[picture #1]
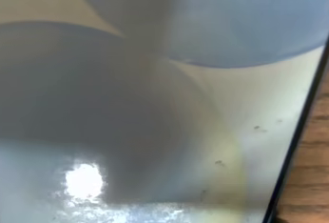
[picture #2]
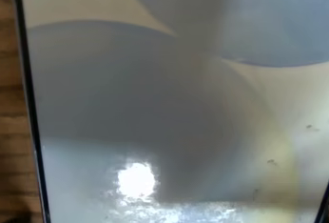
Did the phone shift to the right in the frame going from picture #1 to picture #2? Yes.
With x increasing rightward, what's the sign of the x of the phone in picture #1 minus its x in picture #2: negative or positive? Negative.
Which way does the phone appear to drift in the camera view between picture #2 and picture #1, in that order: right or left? Left.
